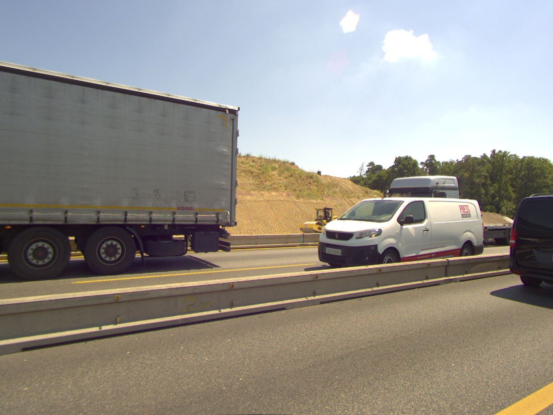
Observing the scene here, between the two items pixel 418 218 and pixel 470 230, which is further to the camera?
pixel 470 230

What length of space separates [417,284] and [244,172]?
4.78 metres

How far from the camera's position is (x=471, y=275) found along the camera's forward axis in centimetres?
814

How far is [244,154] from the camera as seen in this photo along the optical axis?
8904mm

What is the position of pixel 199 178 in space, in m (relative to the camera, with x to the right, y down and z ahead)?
(-1.89, -0.68, 8.22)

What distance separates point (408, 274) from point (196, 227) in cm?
510

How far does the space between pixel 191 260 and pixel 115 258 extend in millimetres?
2116

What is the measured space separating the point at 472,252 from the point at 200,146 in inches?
277

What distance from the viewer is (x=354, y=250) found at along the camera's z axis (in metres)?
8.42

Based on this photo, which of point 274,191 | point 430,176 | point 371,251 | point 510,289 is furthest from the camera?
point 274,191

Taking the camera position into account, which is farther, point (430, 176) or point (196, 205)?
point (430, 176)

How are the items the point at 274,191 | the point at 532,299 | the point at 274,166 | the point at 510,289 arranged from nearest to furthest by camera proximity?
the point at 532,299 < the point at 510,289 < the point at 274,191 < the point at 274,166

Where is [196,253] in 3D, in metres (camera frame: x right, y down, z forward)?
(-2.44, 1.35, 10.25)

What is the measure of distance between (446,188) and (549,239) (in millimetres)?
9226

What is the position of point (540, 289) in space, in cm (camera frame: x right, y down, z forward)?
(507, 153, 683)

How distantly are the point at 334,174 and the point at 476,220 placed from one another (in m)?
60.7

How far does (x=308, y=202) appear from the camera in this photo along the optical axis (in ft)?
162

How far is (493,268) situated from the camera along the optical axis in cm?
643

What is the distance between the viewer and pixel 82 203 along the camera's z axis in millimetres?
6815

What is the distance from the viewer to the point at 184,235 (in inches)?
375

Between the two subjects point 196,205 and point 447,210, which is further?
point 447,210

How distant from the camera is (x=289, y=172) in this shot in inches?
2470

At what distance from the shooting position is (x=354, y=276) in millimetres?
6132
